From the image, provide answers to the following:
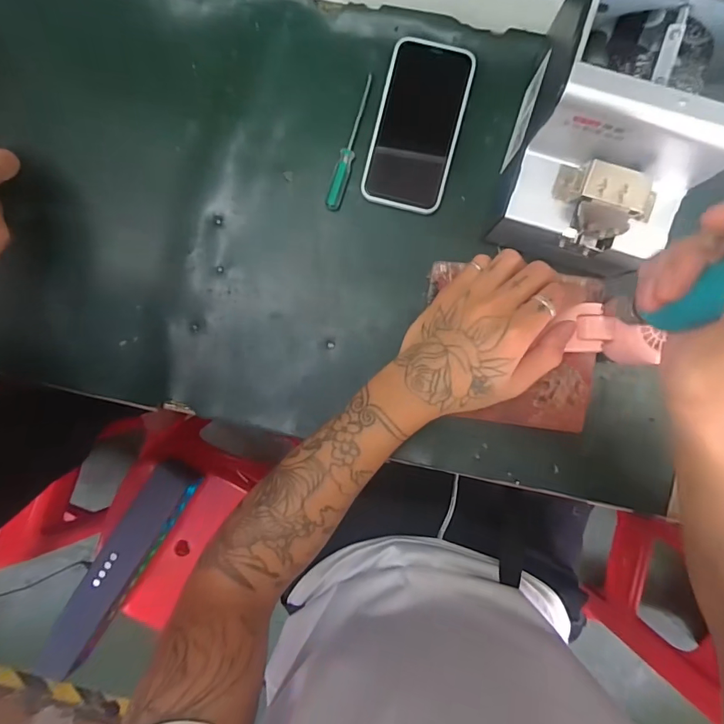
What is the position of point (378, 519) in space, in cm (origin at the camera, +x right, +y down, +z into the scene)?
(2.3, 22.1, 64.0)

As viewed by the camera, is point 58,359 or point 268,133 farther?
point 58,359

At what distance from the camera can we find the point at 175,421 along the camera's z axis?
868 mm

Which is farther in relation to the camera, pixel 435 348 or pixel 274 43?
pixel 274 43

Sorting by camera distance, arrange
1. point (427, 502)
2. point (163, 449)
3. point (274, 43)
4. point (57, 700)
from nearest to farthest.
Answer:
point (274, 43) → point (427, 502) → point (163, 449) → point (57, 700)

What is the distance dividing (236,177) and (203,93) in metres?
0.082

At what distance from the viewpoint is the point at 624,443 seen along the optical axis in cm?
42.8

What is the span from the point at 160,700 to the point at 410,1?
0.582m

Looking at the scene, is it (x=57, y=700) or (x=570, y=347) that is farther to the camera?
(x=57, y=700)

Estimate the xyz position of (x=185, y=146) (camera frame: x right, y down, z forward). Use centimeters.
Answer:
(-16.8, -20.6, 43.5)

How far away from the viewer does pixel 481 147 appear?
0.417 metres

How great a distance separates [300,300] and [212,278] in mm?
87

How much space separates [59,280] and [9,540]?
0.449 m

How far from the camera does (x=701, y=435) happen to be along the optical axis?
0.252 meters

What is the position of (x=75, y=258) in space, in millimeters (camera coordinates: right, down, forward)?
(-327, -118, 519)

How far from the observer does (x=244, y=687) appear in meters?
0.320

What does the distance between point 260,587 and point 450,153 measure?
0.414 m

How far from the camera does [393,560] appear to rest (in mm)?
515

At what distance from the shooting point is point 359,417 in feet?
1.197

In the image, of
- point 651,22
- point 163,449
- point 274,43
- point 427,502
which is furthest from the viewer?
point 163,449

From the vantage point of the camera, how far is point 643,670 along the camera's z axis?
108.9 centimetres

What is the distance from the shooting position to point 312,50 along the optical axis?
16.26 inches

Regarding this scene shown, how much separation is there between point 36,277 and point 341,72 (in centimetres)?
37.5
